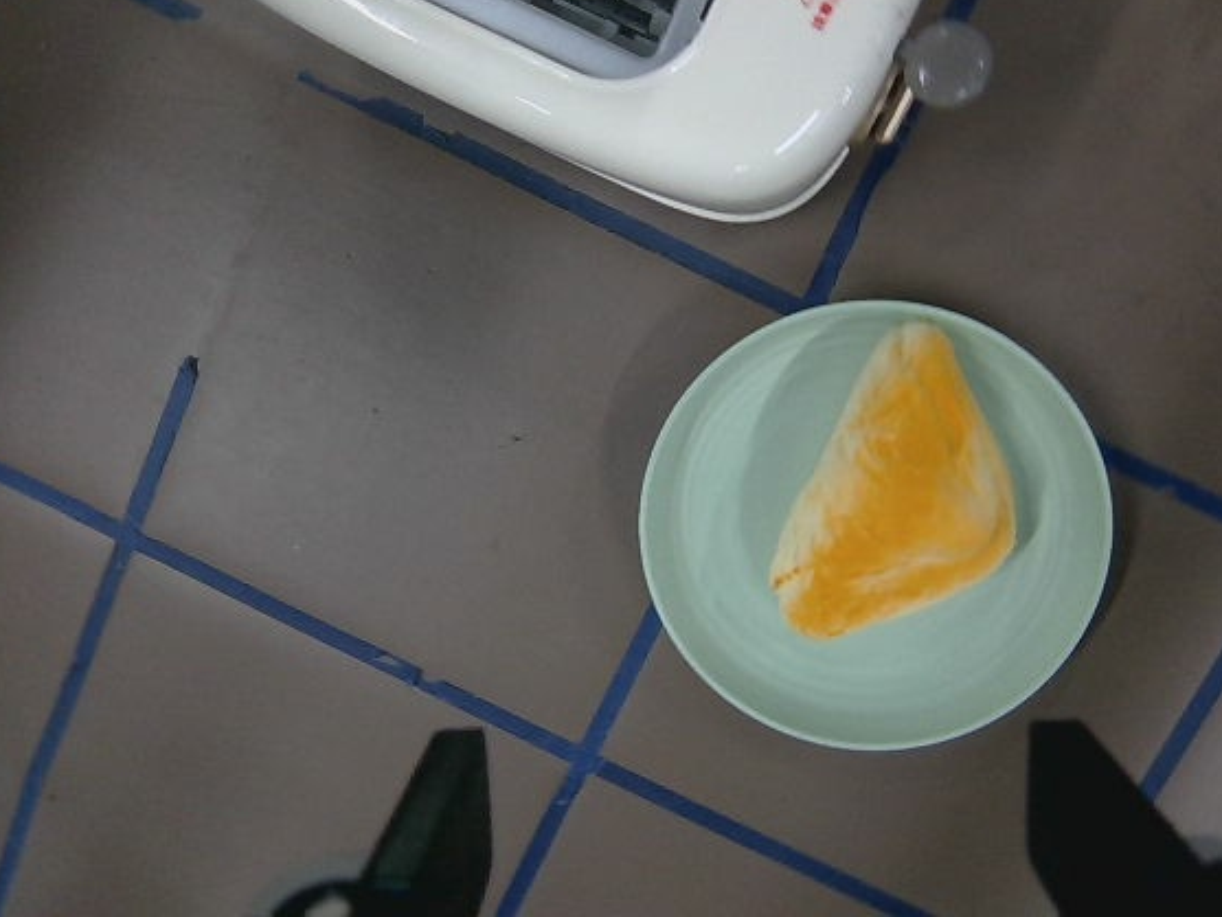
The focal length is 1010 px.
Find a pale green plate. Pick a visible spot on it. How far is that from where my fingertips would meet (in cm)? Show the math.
Where the fingertips would meet: pixel (755, 765), depth: about 16.0 cm
Pale green plate: pixel (933, 674), depth: about 45.7 cm
Forward = object depth - fingertip depth = 45.7 - 16.0 = 29.7 cm
Right of the fingertips: about 10.1 cm
Down from the fingertips: about 7.1 cm
Straight-line distance = sqrt(forward^2 + right^2 + down^2) = sqrt(29.7^2 + 10.1^2 + 7.1^2) = 32.2 cm
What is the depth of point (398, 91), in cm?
44.7
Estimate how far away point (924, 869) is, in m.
0.478
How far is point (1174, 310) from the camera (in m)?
0.431
